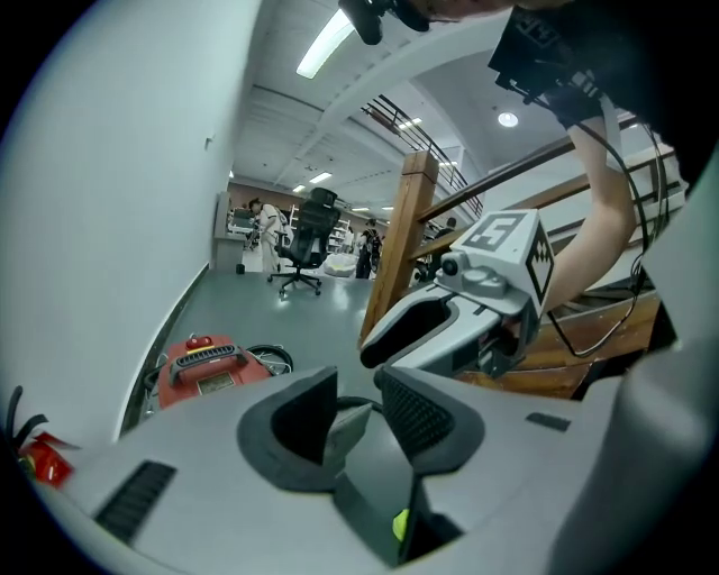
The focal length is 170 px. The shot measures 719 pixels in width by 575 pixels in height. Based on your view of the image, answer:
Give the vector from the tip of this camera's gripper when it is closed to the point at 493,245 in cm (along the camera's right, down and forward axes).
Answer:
(11.2, -8.9, 1.6)

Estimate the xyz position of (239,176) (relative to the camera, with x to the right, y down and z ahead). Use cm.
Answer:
(-387.2, -354.3, 427.6)

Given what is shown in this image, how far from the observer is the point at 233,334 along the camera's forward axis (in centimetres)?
92.2

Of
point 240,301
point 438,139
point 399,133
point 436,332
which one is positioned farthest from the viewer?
point 438,139

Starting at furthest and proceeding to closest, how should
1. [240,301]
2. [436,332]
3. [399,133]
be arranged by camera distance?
1. [399,133]
2. [240,301]
3. [436,332]

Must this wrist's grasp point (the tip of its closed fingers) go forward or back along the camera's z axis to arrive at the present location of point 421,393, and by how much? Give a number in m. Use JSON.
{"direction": "back", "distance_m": 0.032}

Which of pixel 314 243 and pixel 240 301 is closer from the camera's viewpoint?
pixel 240 301

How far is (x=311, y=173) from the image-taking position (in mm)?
4144

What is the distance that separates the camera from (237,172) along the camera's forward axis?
4.093m

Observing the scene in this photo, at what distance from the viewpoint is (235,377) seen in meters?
0.240

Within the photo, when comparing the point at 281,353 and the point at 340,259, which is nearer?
the point at 281,353

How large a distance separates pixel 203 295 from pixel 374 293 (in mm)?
1515

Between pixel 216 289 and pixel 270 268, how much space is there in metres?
1.116

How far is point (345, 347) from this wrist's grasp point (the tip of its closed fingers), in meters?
1.089

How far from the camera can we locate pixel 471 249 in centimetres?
14.5

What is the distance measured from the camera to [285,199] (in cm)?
539.6

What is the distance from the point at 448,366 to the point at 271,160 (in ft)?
17.347

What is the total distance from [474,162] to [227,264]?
23.813 ft

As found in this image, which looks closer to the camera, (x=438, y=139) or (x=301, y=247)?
(x=301, y=247)

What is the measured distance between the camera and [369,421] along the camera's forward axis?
0.614 metres

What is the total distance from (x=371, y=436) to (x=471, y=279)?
742 millimetres

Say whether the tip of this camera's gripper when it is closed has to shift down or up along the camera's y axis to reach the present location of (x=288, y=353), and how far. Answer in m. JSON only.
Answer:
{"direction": "down", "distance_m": 0.350}

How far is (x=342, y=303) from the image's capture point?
188.8cm

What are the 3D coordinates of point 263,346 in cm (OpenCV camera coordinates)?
(-54.6, 34.8, 86.4)

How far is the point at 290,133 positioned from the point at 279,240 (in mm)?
2576

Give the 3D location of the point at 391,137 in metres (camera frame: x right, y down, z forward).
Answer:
(0.577, -2.655, 2.437)

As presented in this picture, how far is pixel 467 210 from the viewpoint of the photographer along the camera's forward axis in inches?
183.27
